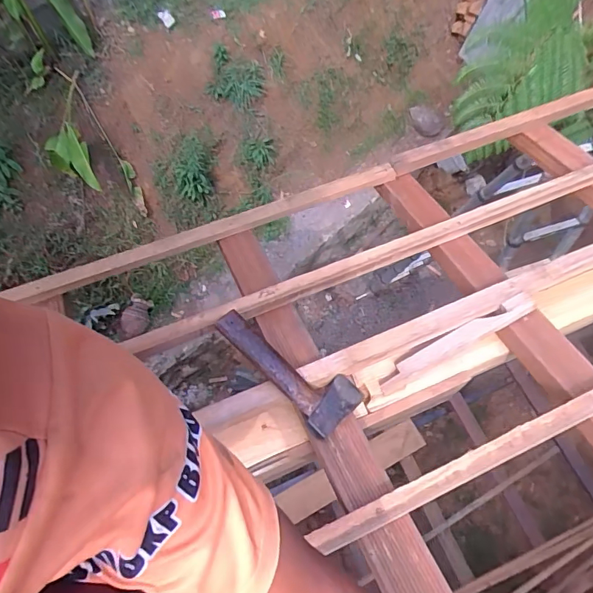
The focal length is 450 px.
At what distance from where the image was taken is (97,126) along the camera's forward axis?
100.07 inches

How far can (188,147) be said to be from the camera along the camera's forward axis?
2.653m

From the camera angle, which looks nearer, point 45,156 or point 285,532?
point 285,532

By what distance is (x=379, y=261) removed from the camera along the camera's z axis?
0.805 metres

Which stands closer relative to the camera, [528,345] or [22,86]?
[528,345]

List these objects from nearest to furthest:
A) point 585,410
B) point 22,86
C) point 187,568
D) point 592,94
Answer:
point 187,568, point 585,410, point 592,94, point 22,86

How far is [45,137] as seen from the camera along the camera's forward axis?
241.0 cm

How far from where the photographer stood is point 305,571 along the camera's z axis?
1.107 ft

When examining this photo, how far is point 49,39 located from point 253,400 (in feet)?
8.293

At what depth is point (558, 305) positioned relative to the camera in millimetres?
820

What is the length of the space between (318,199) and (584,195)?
0.549m

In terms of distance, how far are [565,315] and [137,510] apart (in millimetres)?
813

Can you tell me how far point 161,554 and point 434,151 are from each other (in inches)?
35.80

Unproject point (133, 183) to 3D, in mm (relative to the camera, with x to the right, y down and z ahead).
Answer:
(-988, -683, 2749)

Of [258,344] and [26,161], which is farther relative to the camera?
[26,161]

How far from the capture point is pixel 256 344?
2.142ft

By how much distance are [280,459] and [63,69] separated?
2.541 metres

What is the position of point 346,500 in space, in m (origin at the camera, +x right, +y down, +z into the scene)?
(0.065, 0.268, 0.596)

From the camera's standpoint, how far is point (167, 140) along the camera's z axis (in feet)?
8.652

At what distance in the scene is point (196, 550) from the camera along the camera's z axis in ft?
0.855

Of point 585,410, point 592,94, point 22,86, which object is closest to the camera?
point 585,410

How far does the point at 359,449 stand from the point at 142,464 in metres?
0.466

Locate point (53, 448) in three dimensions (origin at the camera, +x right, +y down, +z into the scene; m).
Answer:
(-0.102, 0.064, 0.191)
